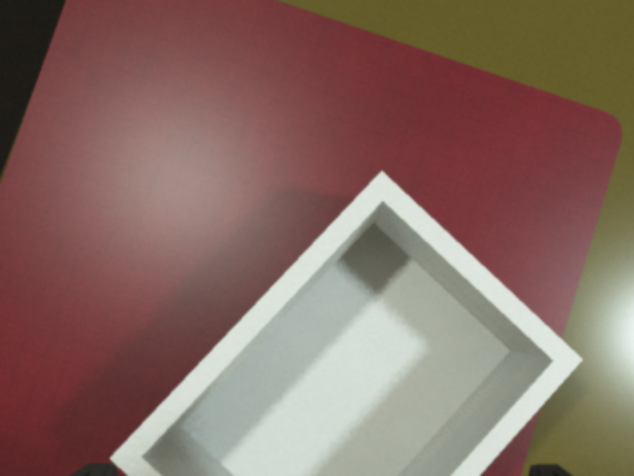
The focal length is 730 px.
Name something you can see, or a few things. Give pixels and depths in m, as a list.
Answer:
- bin (347, 411): 0.316 m

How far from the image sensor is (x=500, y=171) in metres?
0.328

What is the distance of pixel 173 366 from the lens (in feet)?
1.060

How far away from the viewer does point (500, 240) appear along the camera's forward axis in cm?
32.5

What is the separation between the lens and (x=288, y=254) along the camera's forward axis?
32.7 cm

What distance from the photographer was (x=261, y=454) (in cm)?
31.5

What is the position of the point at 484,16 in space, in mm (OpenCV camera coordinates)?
(77, -102, 336)

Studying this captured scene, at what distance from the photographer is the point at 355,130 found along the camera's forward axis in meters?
0.331

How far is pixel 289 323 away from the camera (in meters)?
0.321

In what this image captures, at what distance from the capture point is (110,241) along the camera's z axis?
0.329 m
